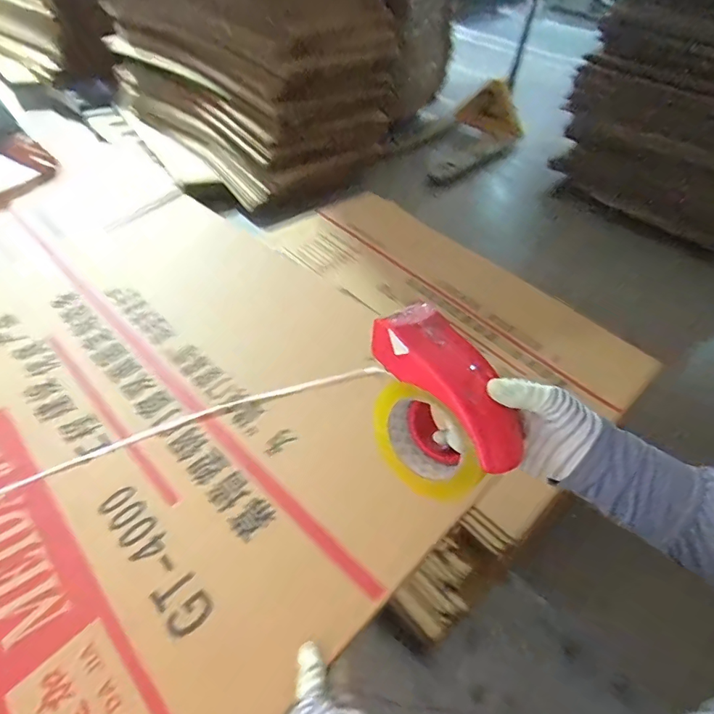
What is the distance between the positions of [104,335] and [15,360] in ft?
0.492

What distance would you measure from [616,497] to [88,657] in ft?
1.789

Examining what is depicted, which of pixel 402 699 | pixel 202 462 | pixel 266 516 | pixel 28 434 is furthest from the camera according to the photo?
pixel 402 699

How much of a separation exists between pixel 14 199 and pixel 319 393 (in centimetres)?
107.0

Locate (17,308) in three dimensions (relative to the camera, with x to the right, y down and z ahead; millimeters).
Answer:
(-660, -94, 929)

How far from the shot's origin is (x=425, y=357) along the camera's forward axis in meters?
0.397

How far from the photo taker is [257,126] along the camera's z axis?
2.644 meters

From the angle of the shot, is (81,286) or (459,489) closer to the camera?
(459,489)

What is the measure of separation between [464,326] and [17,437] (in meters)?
1.336

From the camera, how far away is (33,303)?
0.937 meters

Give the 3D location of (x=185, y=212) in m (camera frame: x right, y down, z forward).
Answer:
(-0.414, -0.349, 1.147)

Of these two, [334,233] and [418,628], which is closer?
[418,628]

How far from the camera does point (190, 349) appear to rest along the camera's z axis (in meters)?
0.806

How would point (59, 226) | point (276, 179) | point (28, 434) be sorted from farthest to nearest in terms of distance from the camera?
1. point (276, 179)
2. point (59, 226)
3. point (28, 434)

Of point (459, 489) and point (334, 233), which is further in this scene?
point (334, 233)

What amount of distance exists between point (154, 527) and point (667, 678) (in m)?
1.387

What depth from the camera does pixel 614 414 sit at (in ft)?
5.156

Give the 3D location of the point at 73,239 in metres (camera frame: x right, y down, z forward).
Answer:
(-0.658, -0.274, 1.106)

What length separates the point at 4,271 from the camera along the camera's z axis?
1019mm

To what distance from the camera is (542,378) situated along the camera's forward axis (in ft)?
5.187

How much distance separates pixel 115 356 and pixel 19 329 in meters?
0.230

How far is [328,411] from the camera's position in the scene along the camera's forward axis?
67.7 centimetres

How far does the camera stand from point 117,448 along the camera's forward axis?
2.224ft
